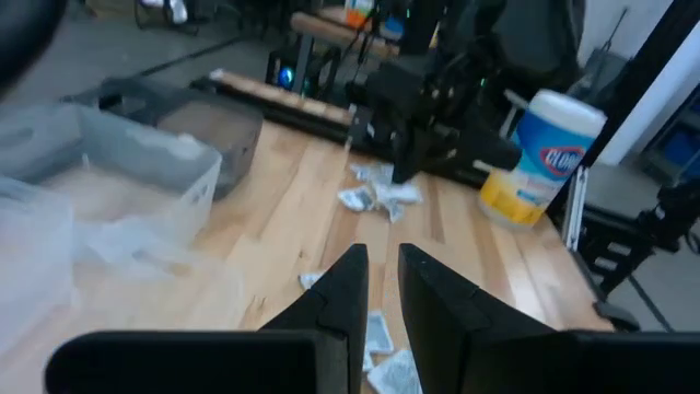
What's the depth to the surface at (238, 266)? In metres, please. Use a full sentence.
The distance between the lens and the surface at (238, 266) is 0.375 metres.
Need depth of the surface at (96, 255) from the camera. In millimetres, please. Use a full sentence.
The range from the camera to the surface at (96, 255) is 309 millimetres.
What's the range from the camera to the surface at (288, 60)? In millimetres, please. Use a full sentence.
The camera sees the surface at (288, 60) at a depth of 2354 millimetres.
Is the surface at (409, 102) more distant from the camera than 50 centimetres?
no
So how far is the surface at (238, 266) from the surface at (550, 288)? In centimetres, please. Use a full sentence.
From the surface at (238, 266) to the surface at (550, 288) it is 42.5 centimetres.
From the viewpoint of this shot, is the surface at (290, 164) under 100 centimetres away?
yes
